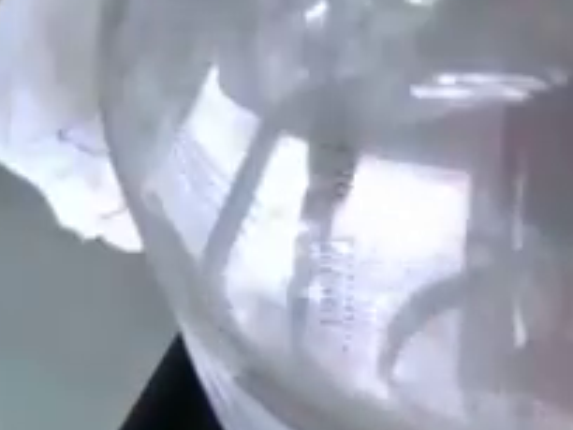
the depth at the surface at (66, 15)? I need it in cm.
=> 60.7 centimetres
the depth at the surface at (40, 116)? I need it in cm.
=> 60.3 centimetres
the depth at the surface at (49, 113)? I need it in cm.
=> 60.6 centimetres
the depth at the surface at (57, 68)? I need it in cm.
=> 60.7 centimetres
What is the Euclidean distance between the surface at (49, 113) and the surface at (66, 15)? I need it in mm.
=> 61 millimetres
